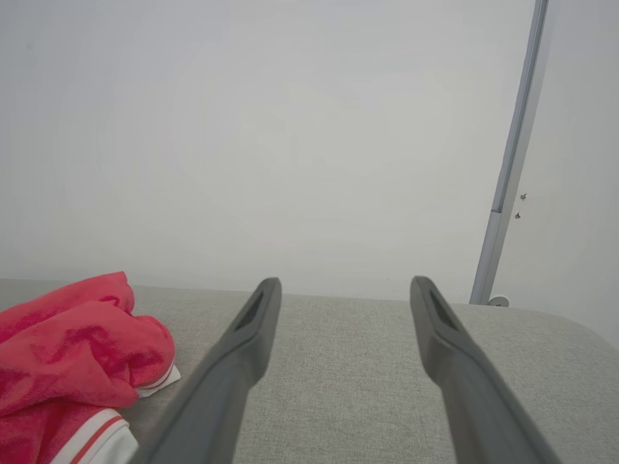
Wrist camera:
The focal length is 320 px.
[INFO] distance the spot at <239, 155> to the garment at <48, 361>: 409 mm.
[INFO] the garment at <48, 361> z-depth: 194 mm.
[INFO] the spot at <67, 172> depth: 580 mm.
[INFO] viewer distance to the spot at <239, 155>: 547 mm.
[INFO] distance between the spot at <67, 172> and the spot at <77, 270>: 194 mm.
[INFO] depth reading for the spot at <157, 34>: 492 mm.
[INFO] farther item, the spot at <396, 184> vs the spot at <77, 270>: The spot at <77, 270>.
